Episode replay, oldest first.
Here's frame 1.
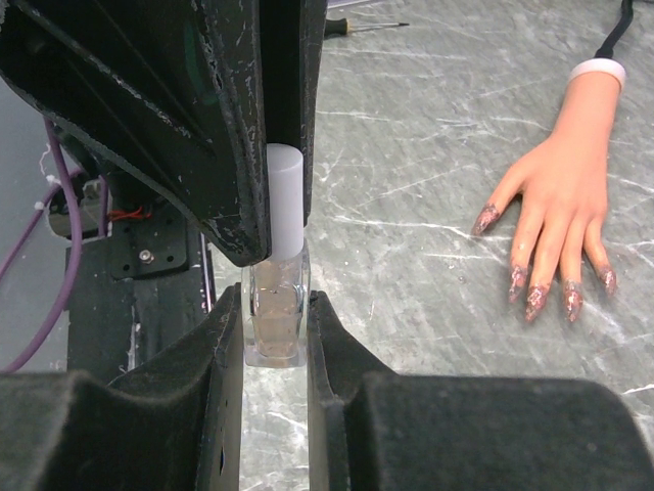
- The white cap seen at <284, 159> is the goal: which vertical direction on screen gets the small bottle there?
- Up.
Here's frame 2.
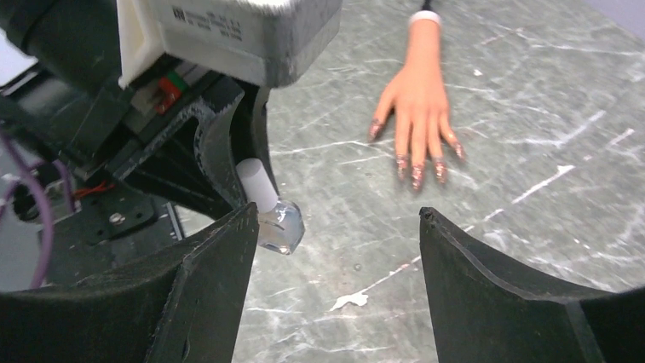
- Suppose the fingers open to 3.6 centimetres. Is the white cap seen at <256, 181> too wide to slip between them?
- Nope.
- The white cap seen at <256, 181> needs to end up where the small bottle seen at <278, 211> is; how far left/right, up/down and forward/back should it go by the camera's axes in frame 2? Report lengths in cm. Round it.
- 1 centimetre right, 2 centimetres down and 2 centimetres forward.
